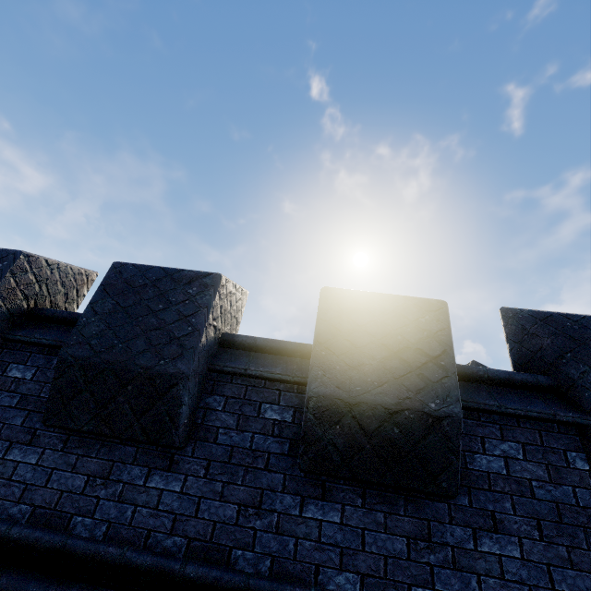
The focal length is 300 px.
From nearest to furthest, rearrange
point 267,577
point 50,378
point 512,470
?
point 267,577 < point 512,470 < point 50,378

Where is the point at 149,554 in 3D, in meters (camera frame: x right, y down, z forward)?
(-1.23, 2.18, 2.49)

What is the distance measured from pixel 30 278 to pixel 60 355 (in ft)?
5.21

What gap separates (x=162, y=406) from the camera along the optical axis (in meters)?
2.76

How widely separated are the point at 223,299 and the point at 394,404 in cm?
216

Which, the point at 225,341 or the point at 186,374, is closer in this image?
the point at 186,374

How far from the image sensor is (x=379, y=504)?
2.66m

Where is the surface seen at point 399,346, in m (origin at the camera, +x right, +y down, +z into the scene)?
(1.02, 0.50, 2.89)

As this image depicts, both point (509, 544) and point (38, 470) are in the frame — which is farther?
point (38, 470)

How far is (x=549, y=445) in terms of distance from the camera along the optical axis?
286 centimetres

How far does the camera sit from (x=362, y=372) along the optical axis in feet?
9.09

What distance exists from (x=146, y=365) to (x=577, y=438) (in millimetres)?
4255

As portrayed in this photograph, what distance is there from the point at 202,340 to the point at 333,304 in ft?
4.64

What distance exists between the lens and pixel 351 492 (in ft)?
8.89

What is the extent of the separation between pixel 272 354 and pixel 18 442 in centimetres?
270

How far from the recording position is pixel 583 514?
2.59 metres

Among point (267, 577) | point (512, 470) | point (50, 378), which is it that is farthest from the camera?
point (50, 378)

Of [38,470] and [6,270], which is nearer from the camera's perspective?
[38,470]

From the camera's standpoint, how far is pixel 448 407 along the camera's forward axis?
2.59 metres

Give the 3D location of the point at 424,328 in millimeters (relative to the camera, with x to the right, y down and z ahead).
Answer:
(1302, 331, 2986)

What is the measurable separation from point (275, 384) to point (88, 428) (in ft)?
5.94

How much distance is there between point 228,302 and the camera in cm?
371

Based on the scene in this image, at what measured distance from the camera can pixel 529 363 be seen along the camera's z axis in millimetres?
3455
